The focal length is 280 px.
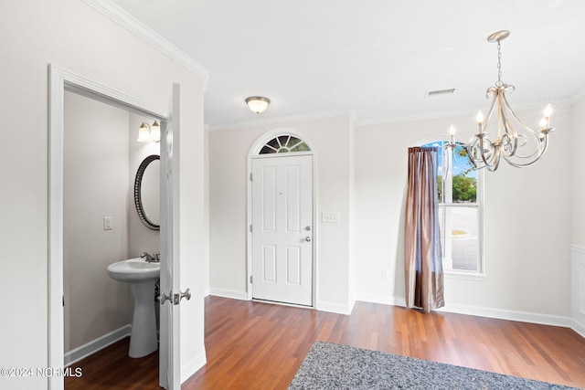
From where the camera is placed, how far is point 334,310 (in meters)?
3.49

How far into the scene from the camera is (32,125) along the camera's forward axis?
123cm

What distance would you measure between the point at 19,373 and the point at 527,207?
4.47 metres

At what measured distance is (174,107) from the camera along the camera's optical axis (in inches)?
55.6

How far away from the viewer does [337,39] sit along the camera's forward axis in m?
1.93

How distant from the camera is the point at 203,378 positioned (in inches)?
85.6

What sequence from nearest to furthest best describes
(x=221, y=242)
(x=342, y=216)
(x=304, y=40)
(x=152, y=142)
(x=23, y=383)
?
(x=23, y=383) < (x=304, y=40) < (x=152, y=142) < (x=342, y=216) < (x=221, y=242)

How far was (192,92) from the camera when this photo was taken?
2.25 m

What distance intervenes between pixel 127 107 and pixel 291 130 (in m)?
2.28

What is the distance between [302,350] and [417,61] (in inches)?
108

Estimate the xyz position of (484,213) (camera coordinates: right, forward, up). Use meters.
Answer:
(2.36, 3.39, -0.22)

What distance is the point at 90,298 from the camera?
2539mm

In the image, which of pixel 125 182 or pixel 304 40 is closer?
pixel 304 40

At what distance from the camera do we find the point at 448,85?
270cm

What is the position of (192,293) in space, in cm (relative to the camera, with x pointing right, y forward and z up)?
(-81, 223, -80)

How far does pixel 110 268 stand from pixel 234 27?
2.17m

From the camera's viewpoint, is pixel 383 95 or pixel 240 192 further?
pixel 240 192

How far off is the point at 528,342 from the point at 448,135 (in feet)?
7.85

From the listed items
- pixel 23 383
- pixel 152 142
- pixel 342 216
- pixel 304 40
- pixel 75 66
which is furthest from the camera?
pixel 342 216

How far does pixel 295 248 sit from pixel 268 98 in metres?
1.95

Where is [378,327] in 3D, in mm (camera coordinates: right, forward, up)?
(960, 3072, -1474)

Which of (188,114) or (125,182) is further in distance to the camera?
(125,182)

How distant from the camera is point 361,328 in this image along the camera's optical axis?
10.0ft
